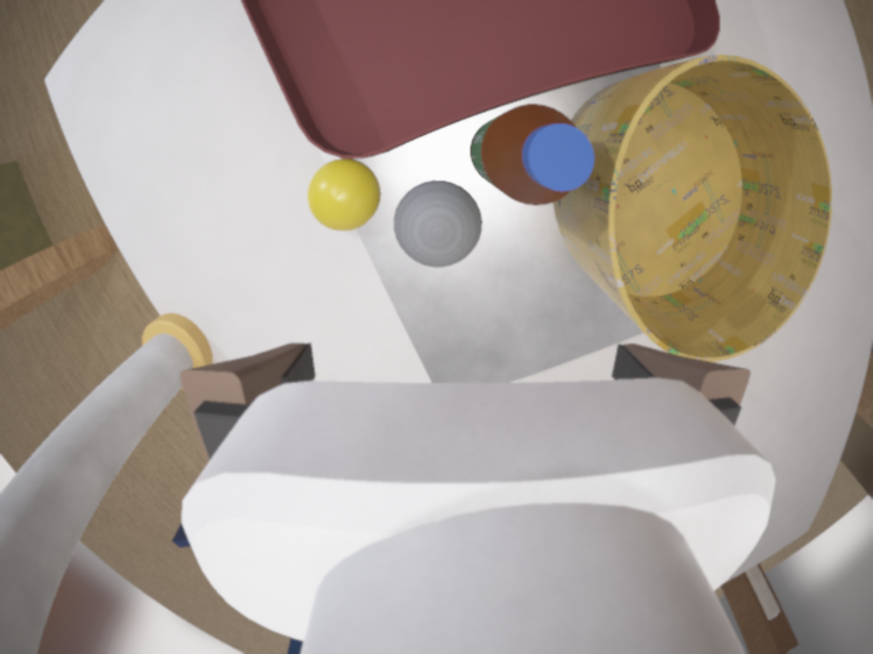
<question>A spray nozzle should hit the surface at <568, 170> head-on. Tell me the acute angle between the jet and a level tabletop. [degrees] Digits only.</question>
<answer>90</answer>
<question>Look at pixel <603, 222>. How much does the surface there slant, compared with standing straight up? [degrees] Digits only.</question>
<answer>2</answer>
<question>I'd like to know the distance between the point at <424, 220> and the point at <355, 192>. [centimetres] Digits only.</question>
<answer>5.3</answer>
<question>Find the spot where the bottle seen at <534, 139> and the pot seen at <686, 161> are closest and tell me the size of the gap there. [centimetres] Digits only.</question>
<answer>1.2</answer>
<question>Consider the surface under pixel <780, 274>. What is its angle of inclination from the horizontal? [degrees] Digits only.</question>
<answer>89</answer>
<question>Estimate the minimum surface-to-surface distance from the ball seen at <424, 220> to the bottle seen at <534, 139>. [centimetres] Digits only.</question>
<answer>1.5</answer>
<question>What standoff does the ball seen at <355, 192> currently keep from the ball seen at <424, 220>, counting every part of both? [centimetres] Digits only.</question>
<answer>1.4</answer>
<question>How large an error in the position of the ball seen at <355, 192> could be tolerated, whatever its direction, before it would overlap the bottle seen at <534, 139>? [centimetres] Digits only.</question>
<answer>7.2</answer>
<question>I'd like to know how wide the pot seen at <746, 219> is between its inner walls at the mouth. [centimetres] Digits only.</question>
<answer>20.4</answer>
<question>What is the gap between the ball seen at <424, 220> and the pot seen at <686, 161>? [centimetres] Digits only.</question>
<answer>6.4</answer>
